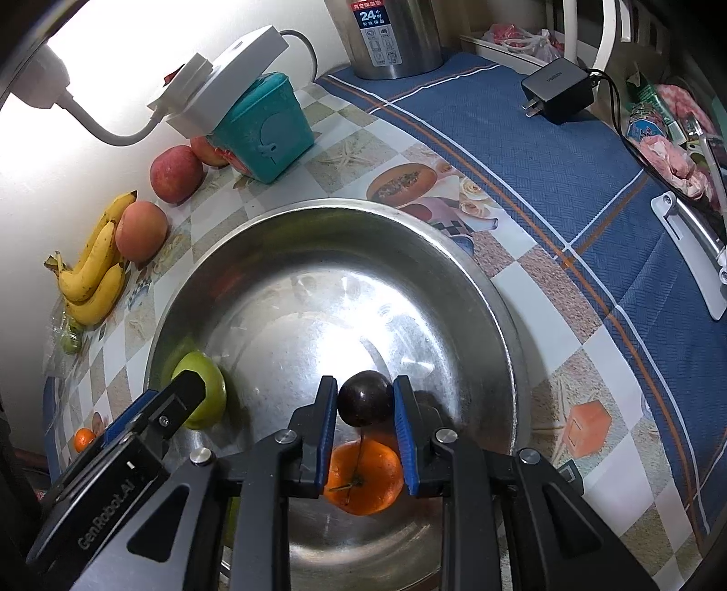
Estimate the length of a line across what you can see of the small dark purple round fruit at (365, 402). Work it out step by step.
Physical span ≈ 2.6 cm
Edges: (365, 370), (365, 427)
Apparent span = 427 - 370 = 57 px
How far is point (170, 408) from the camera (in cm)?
10.3
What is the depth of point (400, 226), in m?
0.133
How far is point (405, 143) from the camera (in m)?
0.196
